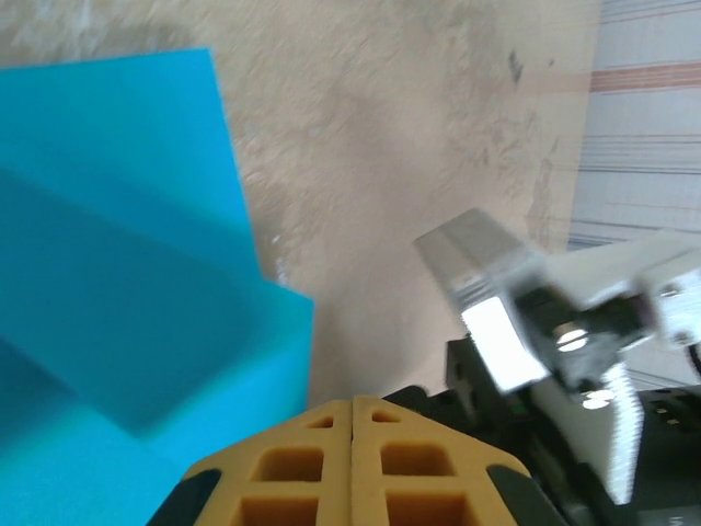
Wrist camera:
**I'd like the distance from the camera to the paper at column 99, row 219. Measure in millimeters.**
86 millimeters

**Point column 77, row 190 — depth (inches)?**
3.2 inches

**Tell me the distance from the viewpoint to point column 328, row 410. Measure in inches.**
3.3 inches

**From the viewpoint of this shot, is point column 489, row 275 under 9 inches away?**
yep

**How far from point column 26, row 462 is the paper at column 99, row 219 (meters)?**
0.049 meters

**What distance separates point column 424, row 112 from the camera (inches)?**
7.6 inches

